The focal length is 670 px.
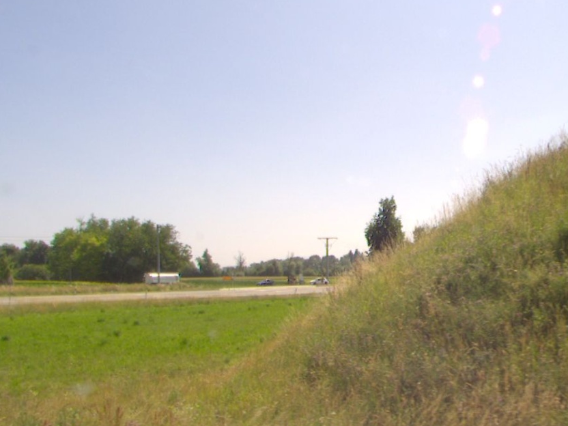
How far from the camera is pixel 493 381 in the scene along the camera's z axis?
27.4 feet

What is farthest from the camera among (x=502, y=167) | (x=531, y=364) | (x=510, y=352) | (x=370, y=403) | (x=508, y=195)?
(x=502, y=167)

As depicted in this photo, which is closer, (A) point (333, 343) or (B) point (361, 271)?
(A) point (333, 343)

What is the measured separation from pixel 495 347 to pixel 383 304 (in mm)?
4677

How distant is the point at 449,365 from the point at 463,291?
2305 millimetres

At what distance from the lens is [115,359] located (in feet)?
99.4

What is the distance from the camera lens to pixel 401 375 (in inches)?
400

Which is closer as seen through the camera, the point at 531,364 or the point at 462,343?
the point at 531,364

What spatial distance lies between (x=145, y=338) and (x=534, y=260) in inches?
1206

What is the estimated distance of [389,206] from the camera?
34.5 meters

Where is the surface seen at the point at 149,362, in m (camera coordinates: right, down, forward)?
(-5.56, 6.15, 29.65)

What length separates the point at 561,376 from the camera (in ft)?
26.0

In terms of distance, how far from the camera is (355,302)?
1504cm

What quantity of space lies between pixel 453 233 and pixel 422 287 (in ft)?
9.00

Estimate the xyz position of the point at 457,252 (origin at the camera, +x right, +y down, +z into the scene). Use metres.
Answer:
(3.54, 0.75, 13.36)

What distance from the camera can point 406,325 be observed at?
39.2 feet

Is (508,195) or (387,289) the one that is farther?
(508,195)

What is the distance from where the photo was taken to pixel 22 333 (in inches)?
1709

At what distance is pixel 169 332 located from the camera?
142 ft

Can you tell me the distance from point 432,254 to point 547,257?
4041 mm

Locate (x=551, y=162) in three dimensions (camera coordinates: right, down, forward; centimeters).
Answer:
(637, -123, 1538)

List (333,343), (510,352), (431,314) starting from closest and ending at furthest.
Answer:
(510,352)
(431,314)
(333,343)

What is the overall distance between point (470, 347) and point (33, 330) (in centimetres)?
4091
